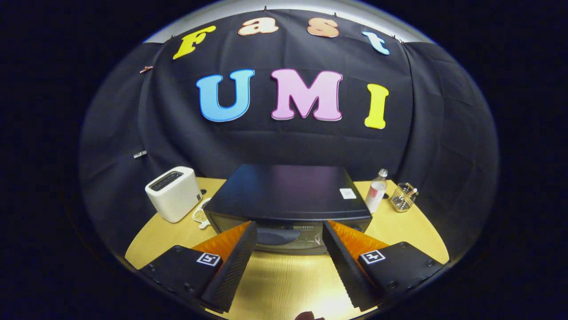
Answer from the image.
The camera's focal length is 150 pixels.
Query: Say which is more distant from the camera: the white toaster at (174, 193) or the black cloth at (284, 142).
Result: black cloth
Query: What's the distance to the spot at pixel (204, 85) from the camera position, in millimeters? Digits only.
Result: 620
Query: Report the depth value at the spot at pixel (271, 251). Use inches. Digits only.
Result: 12.0
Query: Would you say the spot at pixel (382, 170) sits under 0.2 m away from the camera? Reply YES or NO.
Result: NO.
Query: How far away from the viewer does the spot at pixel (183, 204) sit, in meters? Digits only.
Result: 0.410
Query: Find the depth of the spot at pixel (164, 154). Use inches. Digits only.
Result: 28.8
